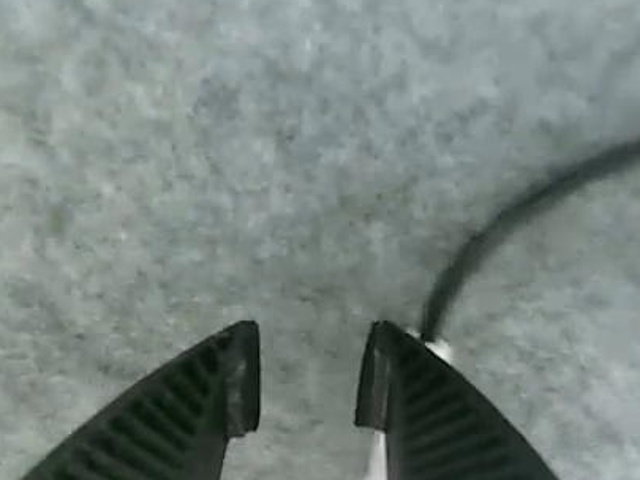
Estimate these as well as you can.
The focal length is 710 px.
nearest pick (the point at (530,362), the point at (636,60)) = point at (636,60)
nearest pick (the point at (424,458), the black lead located at (552,191)) = point at (424,458)
nearest pick (the point at (471,0), the point at (301,305)) = point at (471,0)
camera-to-point at (256,95) distance (meters) = 0.11
range the point at (301,305) to the black lead located at (552,191) (meters) = 0.05
estimated depth of the point at (343,5) (meters) = 0.10
the point at (343,5) / the point at (424,458) distance (meters) = 0.06
the point at (256,95) distance from the point at (636,60) (meters) = 0.06
